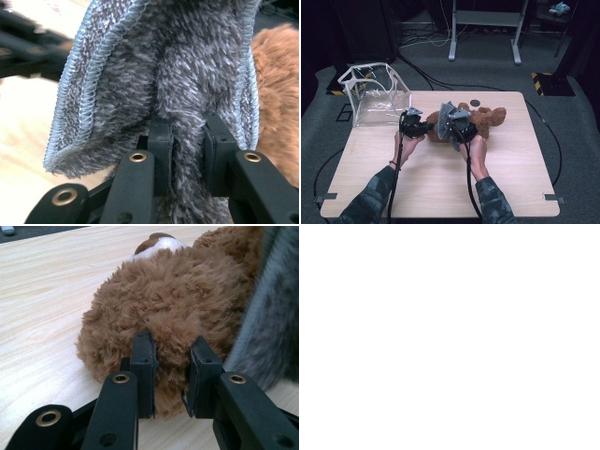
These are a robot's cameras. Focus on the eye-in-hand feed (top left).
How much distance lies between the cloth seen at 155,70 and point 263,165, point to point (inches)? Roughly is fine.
About 2 inches
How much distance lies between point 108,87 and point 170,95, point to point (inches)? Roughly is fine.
About 1 inch
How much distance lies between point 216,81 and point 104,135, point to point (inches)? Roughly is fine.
About 2 inches
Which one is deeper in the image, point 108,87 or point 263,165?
Point 108,87
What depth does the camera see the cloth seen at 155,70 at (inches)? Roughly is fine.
About 3 inches
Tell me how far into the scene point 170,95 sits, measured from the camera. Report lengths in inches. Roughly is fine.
About 3 inches
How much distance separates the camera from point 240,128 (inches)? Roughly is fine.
About 4 inches
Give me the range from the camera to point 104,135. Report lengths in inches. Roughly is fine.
About 4 inches
